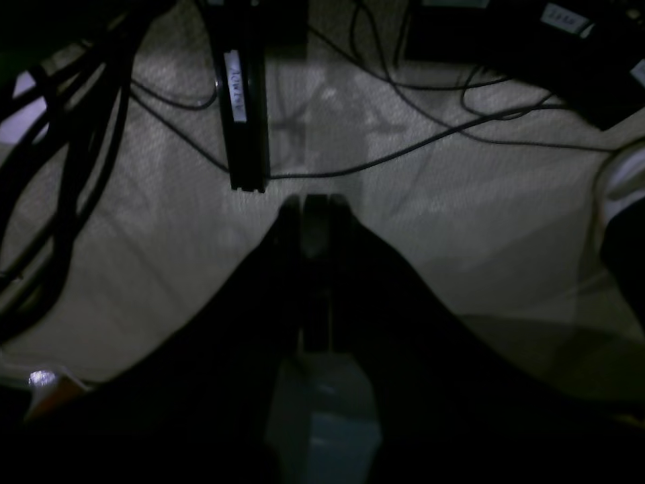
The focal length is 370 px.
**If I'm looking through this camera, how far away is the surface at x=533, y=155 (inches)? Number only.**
14.7

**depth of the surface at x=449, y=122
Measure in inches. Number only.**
14.4

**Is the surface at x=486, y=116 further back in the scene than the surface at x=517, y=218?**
No

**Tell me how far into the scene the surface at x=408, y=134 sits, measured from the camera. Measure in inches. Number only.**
15.0

